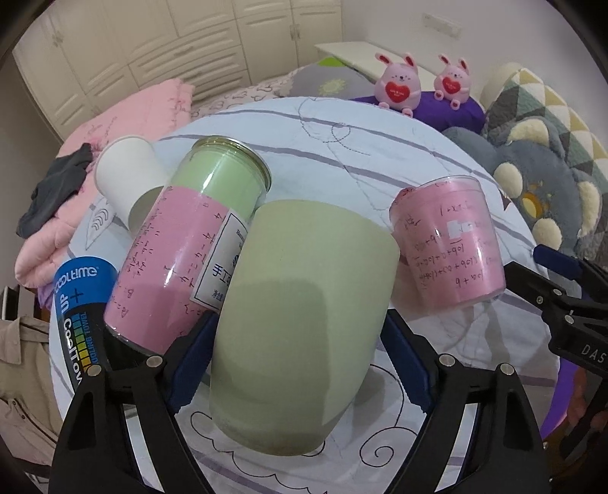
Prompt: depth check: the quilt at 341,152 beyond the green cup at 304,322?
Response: yes

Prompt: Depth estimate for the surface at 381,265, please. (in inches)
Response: 3.5 in

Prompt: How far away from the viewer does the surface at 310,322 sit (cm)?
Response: 7.7 cm

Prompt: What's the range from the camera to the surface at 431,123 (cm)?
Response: 47.5 cm

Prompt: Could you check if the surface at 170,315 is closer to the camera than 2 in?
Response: no

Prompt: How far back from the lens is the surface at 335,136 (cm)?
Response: 21.3 cm

